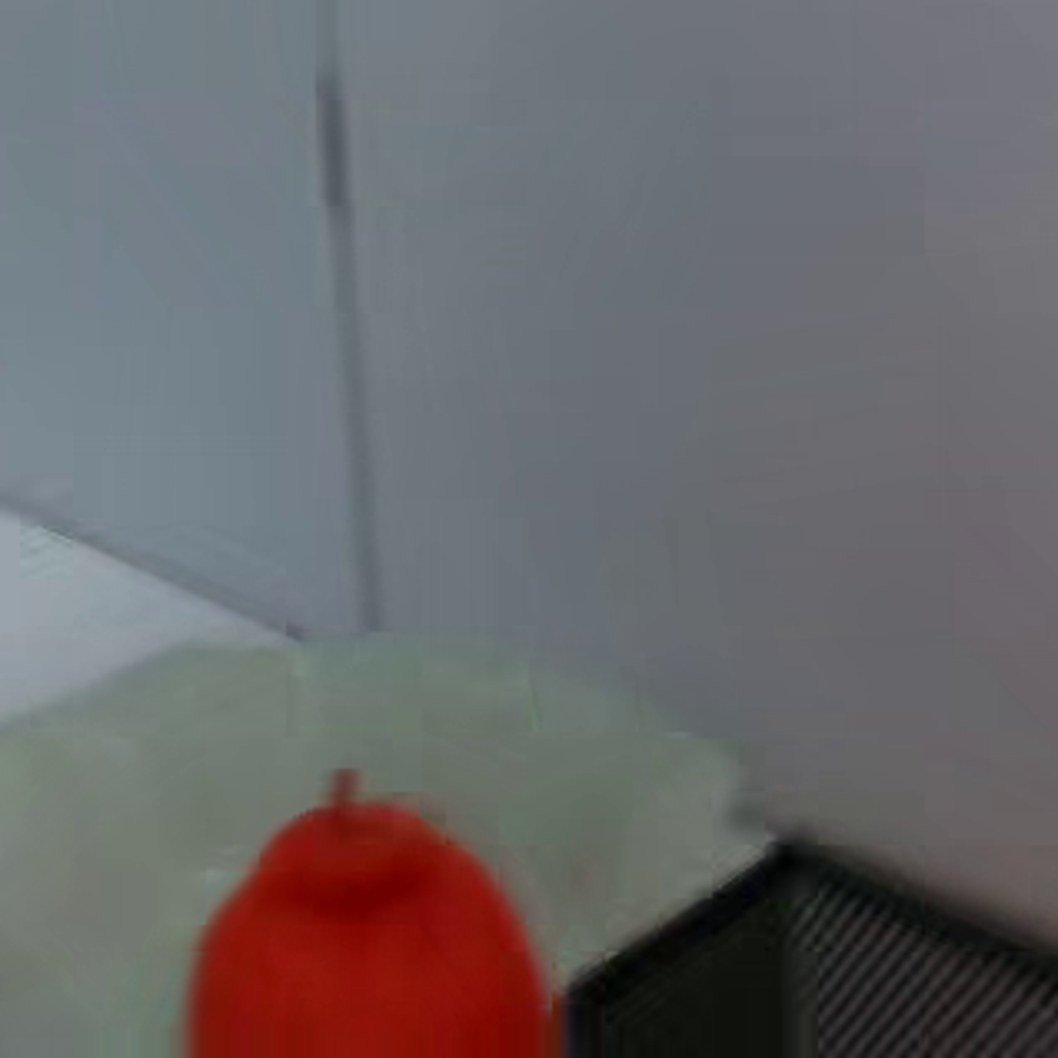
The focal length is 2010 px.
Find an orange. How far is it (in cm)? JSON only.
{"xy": [370, 939], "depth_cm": 46.0}
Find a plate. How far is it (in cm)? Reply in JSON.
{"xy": [88, 806], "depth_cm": 56.0}
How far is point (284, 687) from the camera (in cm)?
59.9
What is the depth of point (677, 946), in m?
0.366
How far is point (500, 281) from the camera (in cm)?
60.5
